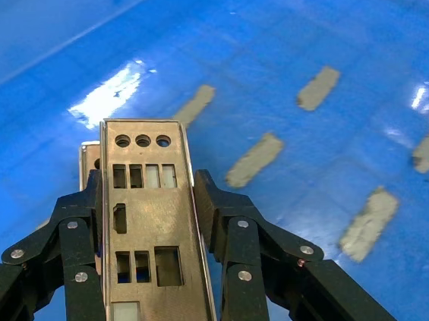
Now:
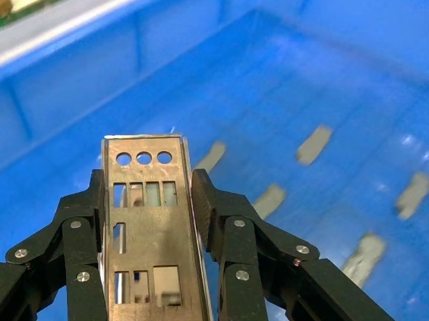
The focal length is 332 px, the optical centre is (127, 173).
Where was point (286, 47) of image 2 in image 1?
out of view
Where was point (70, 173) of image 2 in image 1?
[29, 121]
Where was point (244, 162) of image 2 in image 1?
[235, 109]
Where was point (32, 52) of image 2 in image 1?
out of view
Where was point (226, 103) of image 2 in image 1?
[216, 42]
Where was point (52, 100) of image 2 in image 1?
[6, 33]
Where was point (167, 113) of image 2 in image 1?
[146, 53]
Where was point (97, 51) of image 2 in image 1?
out of view
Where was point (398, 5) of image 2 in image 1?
out of view
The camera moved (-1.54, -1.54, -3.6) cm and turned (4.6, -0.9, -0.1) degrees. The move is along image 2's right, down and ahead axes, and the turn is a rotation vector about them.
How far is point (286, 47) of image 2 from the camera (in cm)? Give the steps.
Same point in image 1: out of view, so can't triangulate
Depth: about 31.6 cm
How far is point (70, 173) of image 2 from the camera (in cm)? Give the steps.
Same point in image 1: (29, 121)
Lens distortion: small
Without the rotation = (29, 121) rotated by (-4.6, 0.9, 0.1) degrees = (36, 148)
Disparity in x = 36 - 70 = -34 px
Pixels from centre = 36 - 127 = -91 px
Depth = (focal length * move right - pixels from centre * move ahead) / disparity = (332 * (-1.54) - (-91) * (-3.6)) / (-34) = (-511.28 - 327.6) / (-34) = -838.88 / (-34) = 24.7 cm
